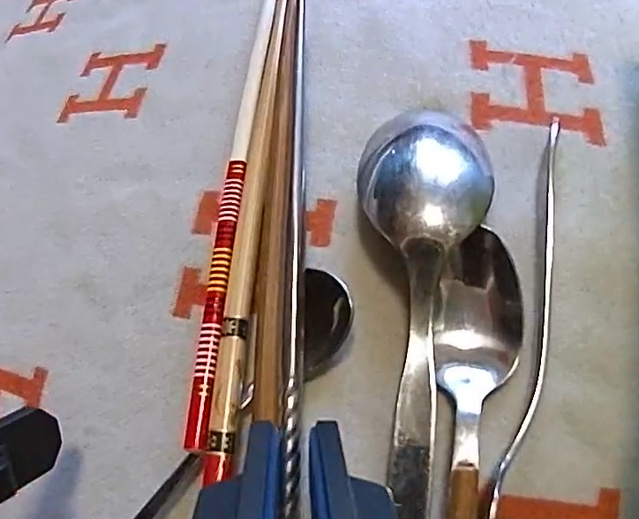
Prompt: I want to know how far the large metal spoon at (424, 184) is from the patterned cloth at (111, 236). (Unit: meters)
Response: I get 0.106 metres.

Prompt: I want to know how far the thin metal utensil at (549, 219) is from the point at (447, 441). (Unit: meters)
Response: I get 0.070 metres.

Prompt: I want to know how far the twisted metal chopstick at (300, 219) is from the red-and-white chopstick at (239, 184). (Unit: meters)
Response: I get 0.023 metres.

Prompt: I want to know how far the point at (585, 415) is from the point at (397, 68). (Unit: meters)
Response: I get 0.131 metres.

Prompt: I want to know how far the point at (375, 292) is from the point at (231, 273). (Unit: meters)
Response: I get 0.040 metres.

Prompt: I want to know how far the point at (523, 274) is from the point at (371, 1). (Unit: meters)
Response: I get 0.133 metres.

